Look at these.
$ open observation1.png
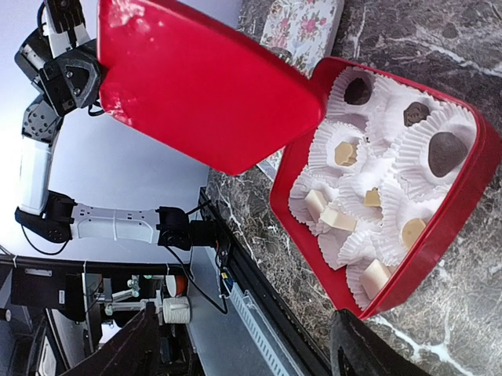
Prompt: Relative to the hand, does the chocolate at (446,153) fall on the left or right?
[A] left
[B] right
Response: B

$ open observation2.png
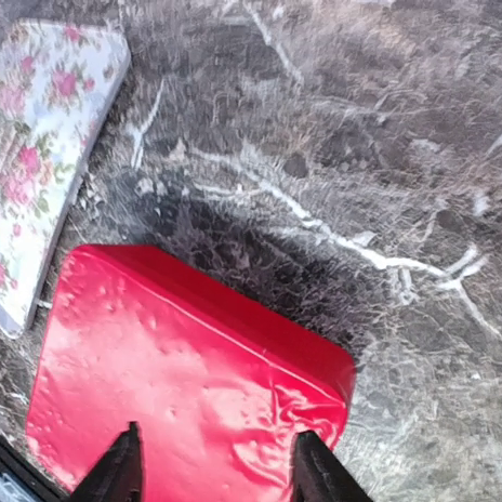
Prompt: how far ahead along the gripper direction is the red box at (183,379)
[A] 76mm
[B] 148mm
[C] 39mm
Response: A

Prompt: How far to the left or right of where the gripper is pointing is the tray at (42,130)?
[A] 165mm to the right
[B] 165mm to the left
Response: B

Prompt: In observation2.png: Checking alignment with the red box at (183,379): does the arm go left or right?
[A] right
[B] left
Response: B

